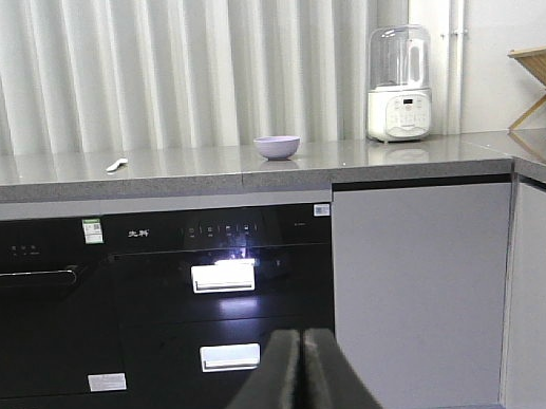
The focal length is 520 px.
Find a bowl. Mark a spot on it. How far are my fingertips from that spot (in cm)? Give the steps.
Where the fingertips would meet: at (302, 368), depth ≈ 12.0 cm
Bowl: at (274, 147), depth ≈ 142.9 cm
Ahead = object depth − fingertip depth = 142.9 − 12.0 = 130.9 cm
Right of the fingertips ≈ -7.6 cm
Down from the fingertips ≈ -27.6 cm
Distance = √(ahead² + right² + down²) = √(130.9² + (-7.6)² + (-27.6)²) = 134.0 cm
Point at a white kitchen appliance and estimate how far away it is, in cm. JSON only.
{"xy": [400, 94], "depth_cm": 165.9}
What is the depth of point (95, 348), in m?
1.426
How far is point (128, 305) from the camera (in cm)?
139.6
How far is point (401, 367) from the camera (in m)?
1.476
